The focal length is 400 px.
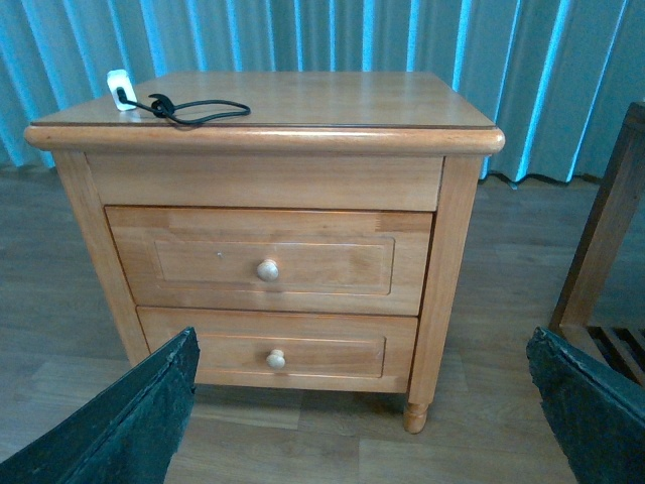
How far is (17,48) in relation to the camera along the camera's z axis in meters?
1.421

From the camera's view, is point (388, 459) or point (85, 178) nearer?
point (85, 178)

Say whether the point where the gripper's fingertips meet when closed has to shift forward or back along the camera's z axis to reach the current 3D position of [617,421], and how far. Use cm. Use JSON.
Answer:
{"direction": "back", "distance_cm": 2.5}

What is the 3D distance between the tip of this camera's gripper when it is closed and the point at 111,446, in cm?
5.7

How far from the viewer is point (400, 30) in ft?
4.026

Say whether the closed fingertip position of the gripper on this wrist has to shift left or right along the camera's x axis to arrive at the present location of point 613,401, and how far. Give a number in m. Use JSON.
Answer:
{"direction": "right", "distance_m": 0.047}

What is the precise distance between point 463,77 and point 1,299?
56.60 inches

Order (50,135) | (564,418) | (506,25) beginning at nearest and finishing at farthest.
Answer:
(564,418)
(50,135)
(506,25)

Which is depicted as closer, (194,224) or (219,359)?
(194,224)

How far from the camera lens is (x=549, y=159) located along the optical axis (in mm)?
1379

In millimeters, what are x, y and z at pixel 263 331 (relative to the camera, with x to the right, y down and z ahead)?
(-79, 111, 531)

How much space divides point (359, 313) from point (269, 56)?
3.566 ft

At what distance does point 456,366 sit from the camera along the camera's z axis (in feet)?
2.468

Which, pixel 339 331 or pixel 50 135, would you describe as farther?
pixel 339 331

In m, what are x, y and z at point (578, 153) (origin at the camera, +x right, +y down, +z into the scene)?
(0.870, -0.317, 1.352)

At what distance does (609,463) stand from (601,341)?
796 mm

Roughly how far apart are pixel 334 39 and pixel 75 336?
1097 millimetres

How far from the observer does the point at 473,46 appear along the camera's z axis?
123.2 centimetres

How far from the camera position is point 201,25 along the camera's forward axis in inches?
50.48

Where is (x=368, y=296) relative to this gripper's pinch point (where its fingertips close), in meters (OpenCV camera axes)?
(0.047, 0.038, 0.387)

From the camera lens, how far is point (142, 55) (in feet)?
4.465

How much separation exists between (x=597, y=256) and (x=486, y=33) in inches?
33.67

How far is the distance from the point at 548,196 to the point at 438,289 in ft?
3.653

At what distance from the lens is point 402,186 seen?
1.341ft

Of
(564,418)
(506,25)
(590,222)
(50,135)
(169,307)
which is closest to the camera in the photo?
(564,418)

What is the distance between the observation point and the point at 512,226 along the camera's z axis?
1.194m

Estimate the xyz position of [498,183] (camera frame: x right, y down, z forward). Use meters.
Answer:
(0.640, -0.234, 1.461)
